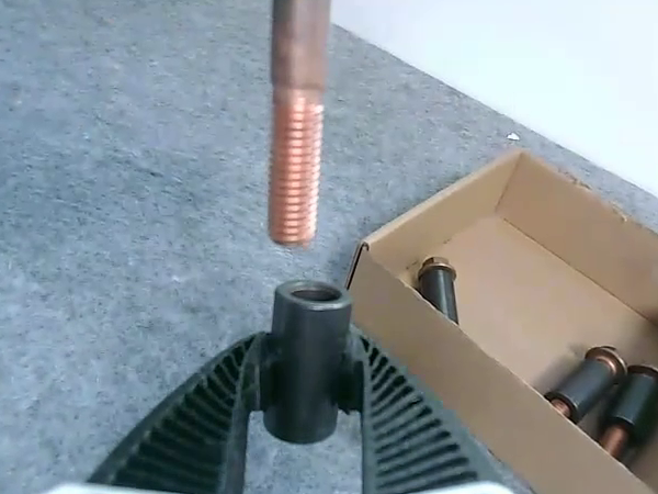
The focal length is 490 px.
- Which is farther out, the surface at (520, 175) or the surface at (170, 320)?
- Probably the surface at (520, 175).
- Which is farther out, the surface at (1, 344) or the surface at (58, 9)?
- Probably the surface at (58, 9).
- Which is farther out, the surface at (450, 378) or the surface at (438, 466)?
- Probably the surface at (450, 378).
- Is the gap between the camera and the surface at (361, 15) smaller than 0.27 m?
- no
